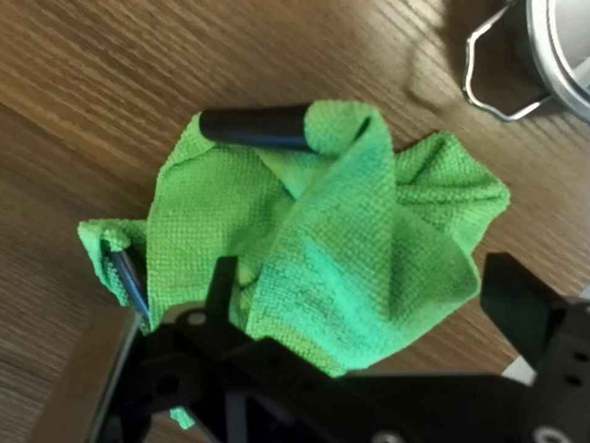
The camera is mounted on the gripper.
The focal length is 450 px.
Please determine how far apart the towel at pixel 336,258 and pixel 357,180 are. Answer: 2.4 cm
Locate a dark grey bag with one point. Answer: There isn't a dark grey bag in this view.
